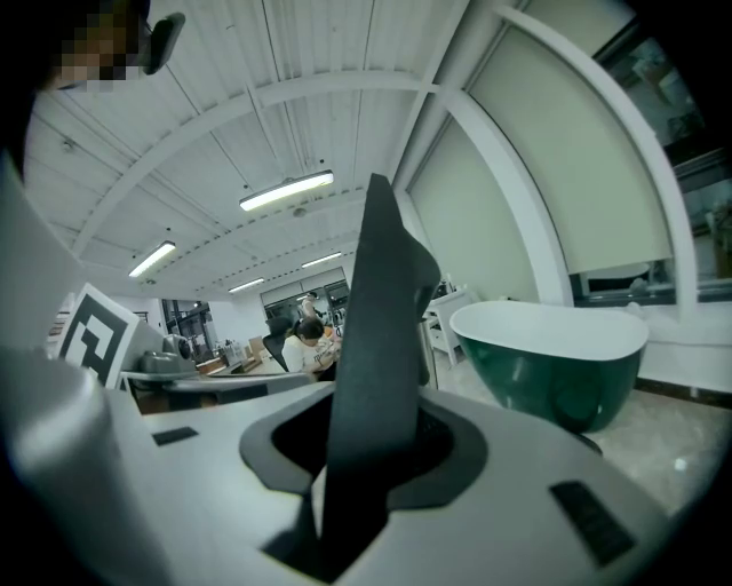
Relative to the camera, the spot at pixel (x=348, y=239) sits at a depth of 14.5 feet.
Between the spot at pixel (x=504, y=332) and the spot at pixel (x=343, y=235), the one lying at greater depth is the spot at pixel (x=343, y=235).
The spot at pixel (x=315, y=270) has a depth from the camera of 16.9 feet.
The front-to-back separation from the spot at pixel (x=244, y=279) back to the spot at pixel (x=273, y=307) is 2.2 feet.
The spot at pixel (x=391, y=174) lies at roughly 7.5 feet from the camera.
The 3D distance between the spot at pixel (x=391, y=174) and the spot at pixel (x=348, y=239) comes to 7.7 feet.
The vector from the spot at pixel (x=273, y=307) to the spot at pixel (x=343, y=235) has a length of 10.1 feet.
